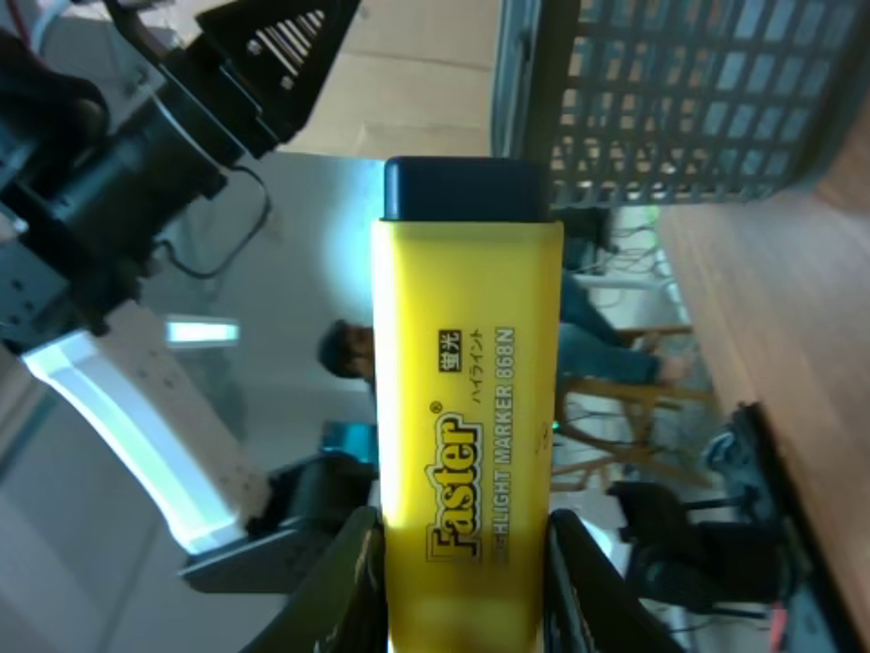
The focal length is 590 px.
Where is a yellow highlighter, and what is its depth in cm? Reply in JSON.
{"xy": [466, 238], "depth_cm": 7.4}
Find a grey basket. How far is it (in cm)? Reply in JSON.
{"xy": [658, 97], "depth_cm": 43.4}
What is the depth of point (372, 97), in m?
0.760
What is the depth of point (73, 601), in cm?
225.2
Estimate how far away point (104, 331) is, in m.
0.354
